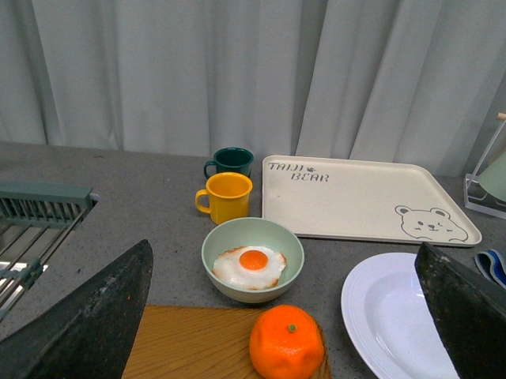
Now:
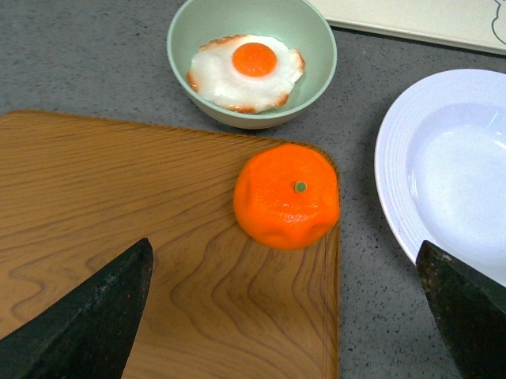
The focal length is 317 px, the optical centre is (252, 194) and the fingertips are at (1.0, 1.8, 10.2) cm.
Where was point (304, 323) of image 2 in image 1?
out of view
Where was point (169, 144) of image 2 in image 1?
[200, 318]
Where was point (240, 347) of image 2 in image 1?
out of view
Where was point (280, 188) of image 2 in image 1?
[280, 330]
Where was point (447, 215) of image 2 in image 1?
[411, 356]
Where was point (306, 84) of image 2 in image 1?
[288, 271]
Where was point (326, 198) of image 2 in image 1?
[311, 335]
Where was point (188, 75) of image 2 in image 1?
[213, 271]
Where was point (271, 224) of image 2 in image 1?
[277, 356]
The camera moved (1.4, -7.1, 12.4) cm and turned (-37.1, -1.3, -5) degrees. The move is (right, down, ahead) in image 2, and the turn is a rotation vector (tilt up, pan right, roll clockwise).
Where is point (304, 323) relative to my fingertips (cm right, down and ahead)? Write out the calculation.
Same point in image 1: out of view, so can't triangulate
Depth by eye ≈ 22.6 cm
Right of the camera = (x − centre x) × depth ÷ focal length = (304 − 252) × 22.6 ÷ 317 = 3.7 cm
Down from the camera = (y − centre y) × depth ÷ focal length = (323 − 194) × 22.6 ÷ 317 = 9.2 cm
From the fingertips = (right, down, depth) − fingertips = (3.7, 9.2, 22.6) − (1.0, 1.8, 10.2) = (2.7, 7.4, 12.4) cm
If I closed now, would that point be between the fingertips? no
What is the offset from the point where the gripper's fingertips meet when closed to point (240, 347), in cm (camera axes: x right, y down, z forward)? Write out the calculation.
Same point in image 1: out of view, so can't triangulate
Depth by eye ≈ 21.7 cm
Right of the camera = (x − centre x) × depth ÷ focal length = (240 − 252) × 21.7 ÷ 317 = -0.8 cm
Down from the camera = (y − centre y) × depth ÷ focal length = (347 − 194) × 21.7 ÷ 317 = 10.5 cm
From the fingertips = (right, down, depth) − fingertips = (-0.8, 10.5, 21.7) − (1.0, 1.8, 10.2) = (-1.8, 8.7, 11.5) cm
If I closed now, would that point be between the fingertips? no
